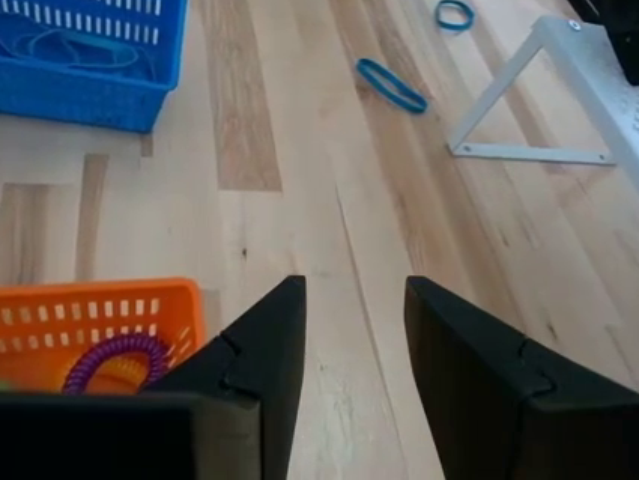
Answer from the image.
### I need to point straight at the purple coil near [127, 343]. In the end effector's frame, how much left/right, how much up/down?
left by 10.3 cm, down by 9.2 cm

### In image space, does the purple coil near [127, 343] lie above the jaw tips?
no

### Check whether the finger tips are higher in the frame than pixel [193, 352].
yes

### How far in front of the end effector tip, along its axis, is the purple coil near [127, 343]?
10.9 cm

